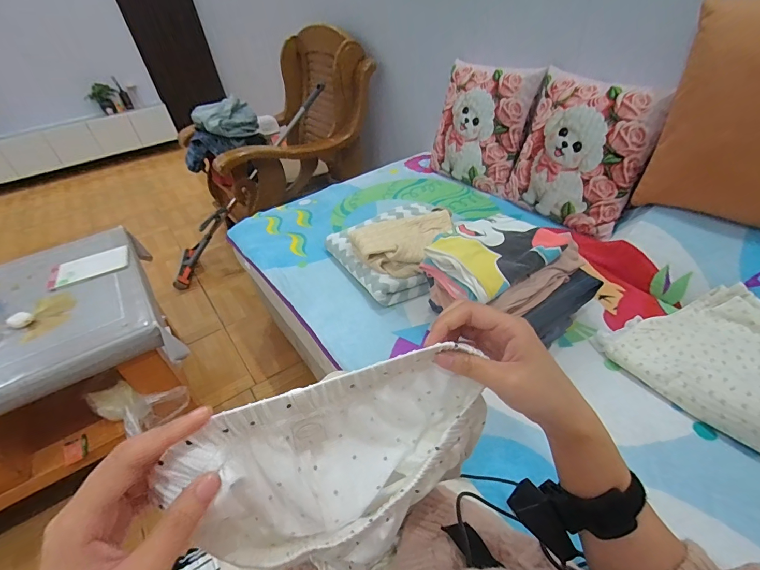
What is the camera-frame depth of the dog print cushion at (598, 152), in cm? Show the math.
Edges: (627, 86), (575, 232)
Real size across the line of sight ~ 42.9 cm
Apparent size = sqrt((627 - 575)**2 + (232 - 86)**2) = 155 px
Focal length ~ 380 px
Depth = focal length * real size / apparent size = 380 * 42.9 / 155 = 105.2 cm
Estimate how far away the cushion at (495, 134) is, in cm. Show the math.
Edges: (504, 68), (466, 184)
Real size across the line of sight ~ 41.6 cm
Apparent size = sqrt((504 - 466)**2 + (184 - 68)**2) = 122 px
Depth = focal length * real size / apparent size = 380 * 41.6 / 122 = 129.6 cm
